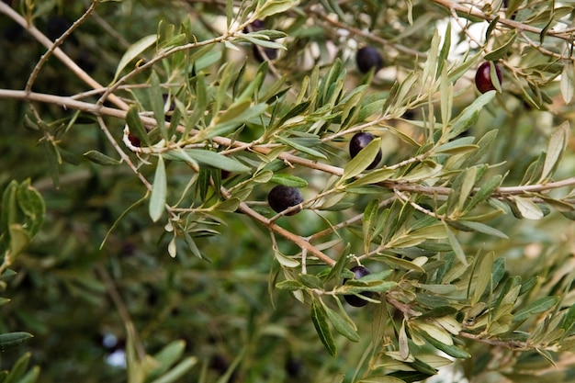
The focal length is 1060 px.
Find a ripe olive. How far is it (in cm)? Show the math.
Pixel: (366, 294)
Edges: (356, 306), (360, 266)
Apparent size = √((360 − 356)² + (306 − 266)²) = 40 px
True size ≈ 2.1 cm
Distance = focal length × true size ÷ apparent size = 1060 × 2.1 ÷ 40 = 55.6 cm
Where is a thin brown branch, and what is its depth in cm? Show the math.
Pixel: (281, 230)
Edges: (221, 193), (334, 264)
Apparent size = √((334 − 221)² + (264 − 193)²) = 133 px
True size ≈ 7.1 cm
Distance = focal length × true size ÷ apparent size = 1060 × 7.1 ÷ 133 = 56.6 cm
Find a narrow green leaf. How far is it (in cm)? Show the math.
Pixel: (208, 159)
Edges: (164, 153), (250, 169)
Apparent size = √((250 − 164)² + (169 − 153)²) = 87 px
True size ≈ 4.1 cm
Distance = focal length × true size ÷ apparent size = 1060 × 4.1 ÷ 87 = 50.0 cm
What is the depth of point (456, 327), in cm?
53.9
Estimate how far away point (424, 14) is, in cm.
73.6
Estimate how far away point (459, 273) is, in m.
0.562
